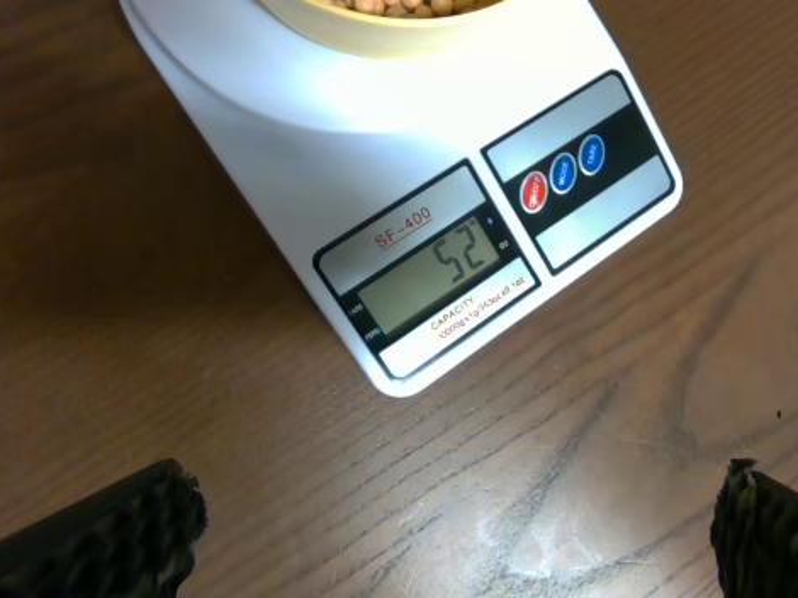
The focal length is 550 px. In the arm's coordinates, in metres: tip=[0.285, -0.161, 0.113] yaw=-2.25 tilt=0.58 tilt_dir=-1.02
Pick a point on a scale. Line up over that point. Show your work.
Scale: pixel (452, 172)
Where the gripper would land: (393, 421)
Error right in the image ~ 0.017 m
Error up in the image ~ 0.091 m
Image right, in the arm's axes = (cos(yaw), sin(yaw)) = (cos(-2.25), sin(-2.25)) = (-0.628, -0.778)
Image up, in the arm's axes = (-sin(yaw), cos(yaw)) = (0.778, -0.628)
Move = error right * image right + error up * image up = 0.017 * (-0.628, -0.778) + 0.091 * (0.778, -0.628) = (0.060, -0.070) m
Goal = tip + move = (0.285, -0.161) + (0.060, -0.070) = (0.345, -0.231) m
Length of the move = sqrt(0.060**2 + (-0.070)**2) = 0.092 m
Lined up already (within 0.02 m)? 0.092 >= 0.02, so no
